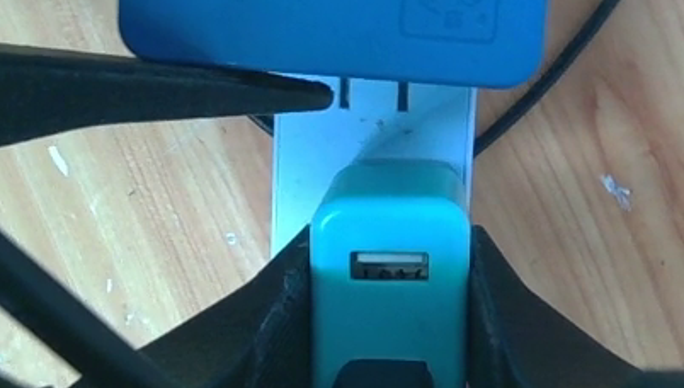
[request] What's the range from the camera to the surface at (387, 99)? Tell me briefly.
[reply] The depth is 14.7 cm.
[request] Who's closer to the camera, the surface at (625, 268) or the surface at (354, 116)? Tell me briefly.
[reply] That would be the surface at (354, 116).
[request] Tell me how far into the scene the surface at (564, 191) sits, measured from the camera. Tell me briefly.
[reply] It's about 18.3 cm away.
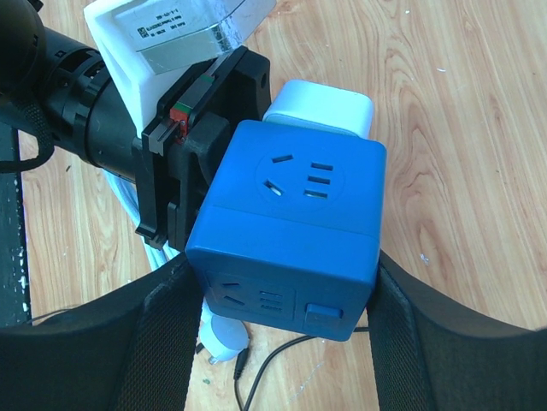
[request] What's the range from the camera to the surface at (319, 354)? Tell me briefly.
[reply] The depth is 29.7 cm.
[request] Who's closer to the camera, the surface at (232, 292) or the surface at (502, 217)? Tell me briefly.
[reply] That would be the surface at (232, 292).
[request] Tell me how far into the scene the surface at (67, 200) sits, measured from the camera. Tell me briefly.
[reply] It's about 36.2 cm away.
